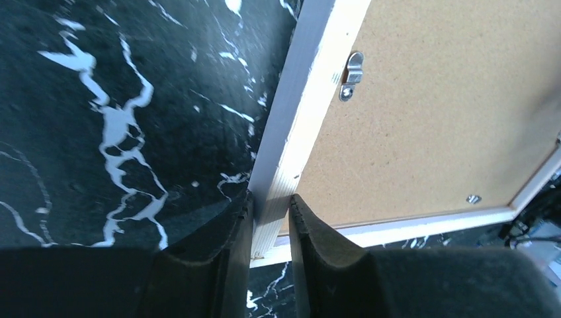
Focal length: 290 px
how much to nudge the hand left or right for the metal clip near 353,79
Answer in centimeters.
Probably 4.0cm right.

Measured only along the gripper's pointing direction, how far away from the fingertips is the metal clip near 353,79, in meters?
0.037m along the approach axis.

